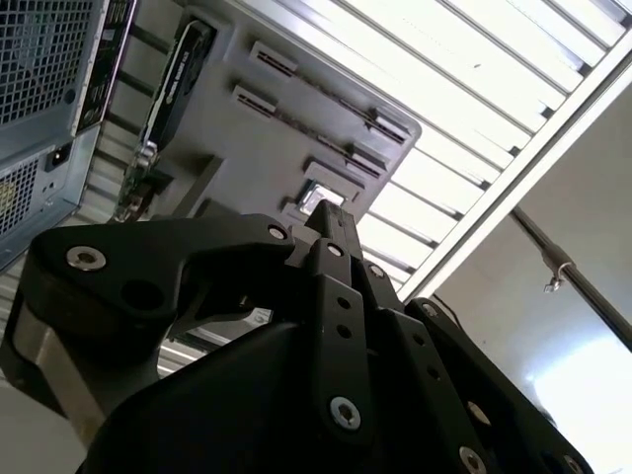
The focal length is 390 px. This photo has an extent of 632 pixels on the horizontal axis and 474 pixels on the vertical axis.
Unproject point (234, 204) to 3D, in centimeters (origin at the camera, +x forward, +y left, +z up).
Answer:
(38.3, 7.9, 3.1)

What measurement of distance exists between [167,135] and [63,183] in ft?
0.486

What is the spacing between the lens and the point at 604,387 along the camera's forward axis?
1.786 meters

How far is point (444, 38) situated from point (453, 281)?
125.6cm

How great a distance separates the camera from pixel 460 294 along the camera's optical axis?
58.43 inches

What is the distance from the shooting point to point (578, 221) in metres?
1.296

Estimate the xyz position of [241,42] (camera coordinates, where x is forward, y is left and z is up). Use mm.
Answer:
(308, 58, 153)

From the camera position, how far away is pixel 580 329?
1591 mm

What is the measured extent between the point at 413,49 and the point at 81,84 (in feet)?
0.828

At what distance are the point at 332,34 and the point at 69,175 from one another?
271 mm

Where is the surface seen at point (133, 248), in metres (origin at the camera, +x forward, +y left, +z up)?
(0.078, 0.036, -0.002)

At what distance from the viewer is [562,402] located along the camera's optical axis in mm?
1833

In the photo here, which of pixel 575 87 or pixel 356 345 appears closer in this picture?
pixel 356 345

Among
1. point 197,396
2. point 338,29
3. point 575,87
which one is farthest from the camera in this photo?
point 575,87

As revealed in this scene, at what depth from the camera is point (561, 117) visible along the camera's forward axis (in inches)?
13.43

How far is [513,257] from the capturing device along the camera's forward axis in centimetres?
139.5

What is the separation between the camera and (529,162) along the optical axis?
0.369 metres

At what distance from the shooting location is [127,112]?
34.6cm

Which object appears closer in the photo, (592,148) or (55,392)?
(55,392)

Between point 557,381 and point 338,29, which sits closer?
point 338,29

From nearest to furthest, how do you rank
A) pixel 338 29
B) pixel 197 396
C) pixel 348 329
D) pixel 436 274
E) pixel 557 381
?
pixel 197 396
pixel 348 329
pixel 338 29
pixel 436 274
pixel 557 381

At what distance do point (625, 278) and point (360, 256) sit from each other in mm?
1727

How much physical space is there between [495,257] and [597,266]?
0.376 meters
